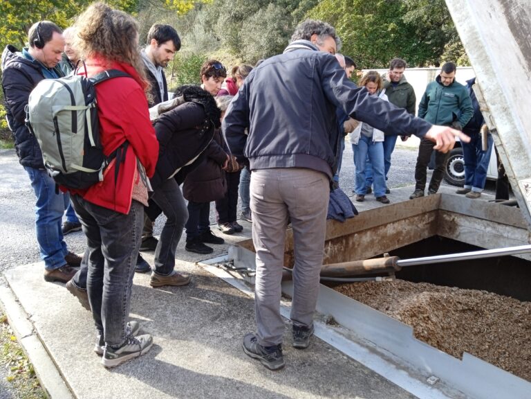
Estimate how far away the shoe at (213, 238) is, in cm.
403.4
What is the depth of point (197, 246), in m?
3.630
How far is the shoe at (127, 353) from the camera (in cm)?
227.3
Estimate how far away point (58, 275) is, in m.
2.996
